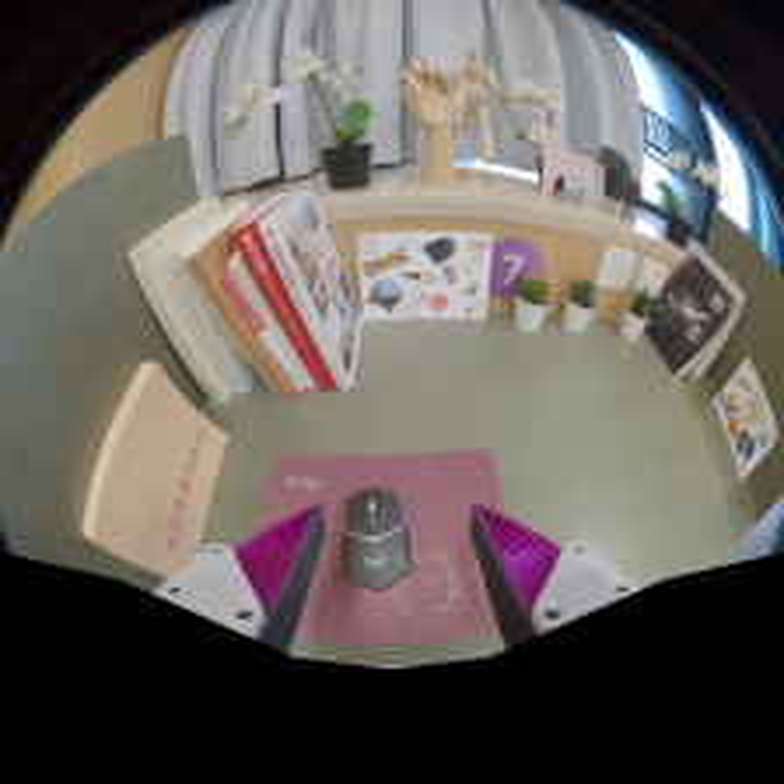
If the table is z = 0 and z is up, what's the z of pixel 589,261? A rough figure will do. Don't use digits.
twelve centimetres
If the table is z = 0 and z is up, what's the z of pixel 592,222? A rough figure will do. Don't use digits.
twenty centimetres
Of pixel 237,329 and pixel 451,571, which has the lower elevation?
pixel 451,571
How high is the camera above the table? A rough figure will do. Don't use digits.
thirty-two centimetres
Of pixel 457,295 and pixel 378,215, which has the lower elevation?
pixel 457,295
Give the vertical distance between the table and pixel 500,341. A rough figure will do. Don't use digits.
zero centimetres
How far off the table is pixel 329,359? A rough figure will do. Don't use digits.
six centimetres
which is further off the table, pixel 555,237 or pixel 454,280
pixel 555,237
